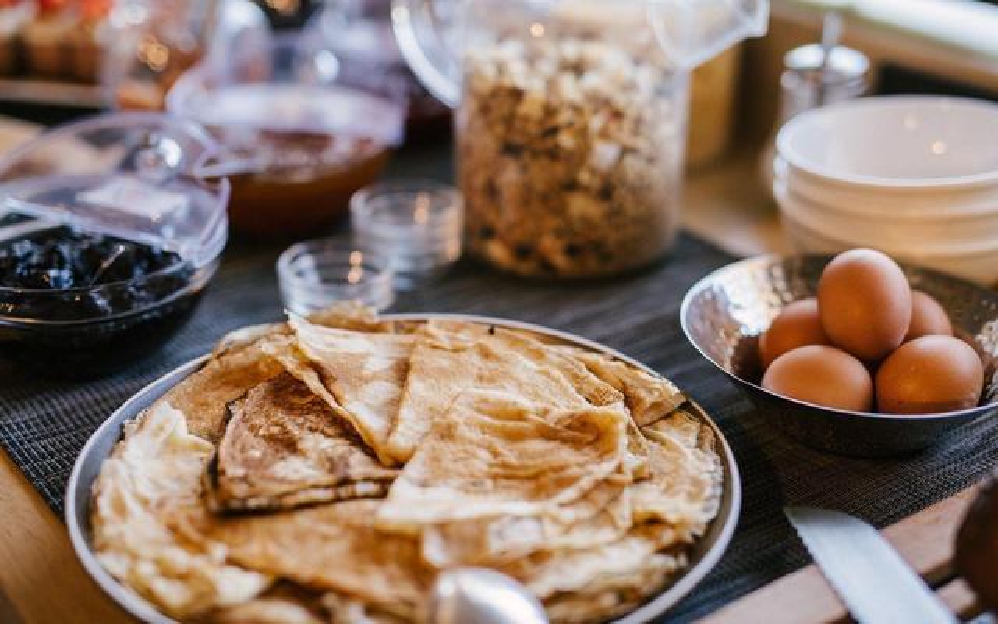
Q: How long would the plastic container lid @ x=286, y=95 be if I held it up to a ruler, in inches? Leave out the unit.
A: 5.8
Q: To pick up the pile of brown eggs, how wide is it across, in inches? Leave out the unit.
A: 3.9
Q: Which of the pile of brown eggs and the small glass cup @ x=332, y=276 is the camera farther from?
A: small glass cup
